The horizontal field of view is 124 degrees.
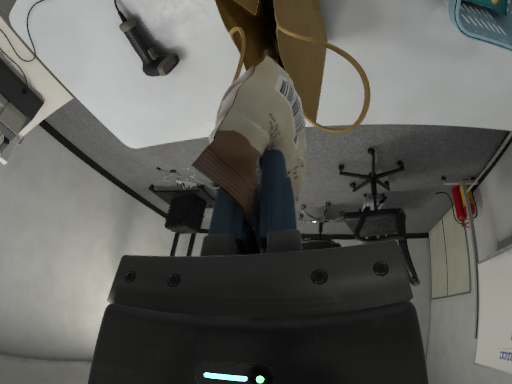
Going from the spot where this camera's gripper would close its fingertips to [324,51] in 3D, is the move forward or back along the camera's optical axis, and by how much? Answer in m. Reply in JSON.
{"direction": "forward", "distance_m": 0.212}

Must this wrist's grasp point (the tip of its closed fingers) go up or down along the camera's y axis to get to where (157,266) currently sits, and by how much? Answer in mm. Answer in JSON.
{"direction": "down", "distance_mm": 32}

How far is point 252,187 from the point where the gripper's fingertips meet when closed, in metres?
0.048

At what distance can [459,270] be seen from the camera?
1.946 metres

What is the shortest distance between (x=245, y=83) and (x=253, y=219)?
6.2 centimetres

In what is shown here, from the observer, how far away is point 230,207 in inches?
3.63

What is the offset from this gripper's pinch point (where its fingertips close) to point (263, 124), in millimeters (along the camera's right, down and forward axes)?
(0, -20, -37)

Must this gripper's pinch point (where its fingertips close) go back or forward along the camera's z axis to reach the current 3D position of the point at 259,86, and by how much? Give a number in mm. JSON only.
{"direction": "back", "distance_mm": 29}

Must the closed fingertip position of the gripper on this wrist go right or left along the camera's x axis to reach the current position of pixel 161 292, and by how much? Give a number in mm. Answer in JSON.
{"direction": "left", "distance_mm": 32}

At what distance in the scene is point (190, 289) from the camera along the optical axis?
6.3 cm

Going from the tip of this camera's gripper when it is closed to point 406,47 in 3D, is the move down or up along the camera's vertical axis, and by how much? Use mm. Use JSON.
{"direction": "up", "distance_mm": 277}

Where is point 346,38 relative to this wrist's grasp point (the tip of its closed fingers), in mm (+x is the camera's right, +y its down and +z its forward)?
(169, -285, 229)

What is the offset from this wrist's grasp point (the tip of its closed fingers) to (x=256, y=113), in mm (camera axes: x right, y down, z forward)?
(-3, -24, -40)

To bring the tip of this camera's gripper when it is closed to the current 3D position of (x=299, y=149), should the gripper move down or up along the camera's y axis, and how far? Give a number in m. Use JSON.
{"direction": "up", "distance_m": 0.018}

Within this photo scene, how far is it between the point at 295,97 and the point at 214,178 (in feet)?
0.255

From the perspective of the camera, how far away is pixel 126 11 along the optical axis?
1.100ft

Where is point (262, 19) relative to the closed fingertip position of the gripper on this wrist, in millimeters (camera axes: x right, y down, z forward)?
(7, -267, 174)

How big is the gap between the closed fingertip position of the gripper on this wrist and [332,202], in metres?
2.711

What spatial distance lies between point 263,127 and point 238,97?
16mm

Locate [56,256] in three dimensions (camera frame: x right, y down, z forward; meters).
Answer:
(-2.352, 0.760, 2.003)
